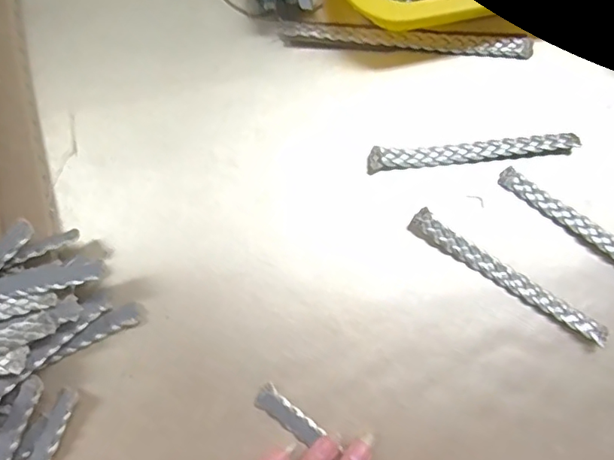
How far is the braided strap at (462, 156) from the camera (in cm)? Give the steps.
Endpoints: (366, 161), (579, 138)
Actual size: about 13.8 cm
Size in the image = sqrt((579 - 366)^2 + (161 - 138)^2) = 214 px
Focal length: about 530 px
Distance = focal length * actual size / size in the image = 530 * 13.8 / 214 = 34.2 cm
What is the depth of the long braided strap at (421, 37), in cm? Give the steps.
Endpoints: (279, 32), (532, 47)
Actual size: about 17.2 cm
Size in the image = sqrt((532 - 279)^2 + (47 - 32)^2) = 253 px
Distance = focal length * actual size / size in the image = 530 * 17.2 / 253 = 36.0 cm
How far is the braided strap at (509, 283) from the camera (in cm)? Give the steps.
Endpoints: (413, 216), (604, 343)
Actual size: about 14.1 cm
Size in the image = sqrt((604 - 413)^2 + (343 - 216)^2) = 229 px
Distance = focal length * actual size / size in the image = 530 * 14.1 / 229 = 32.6 cm
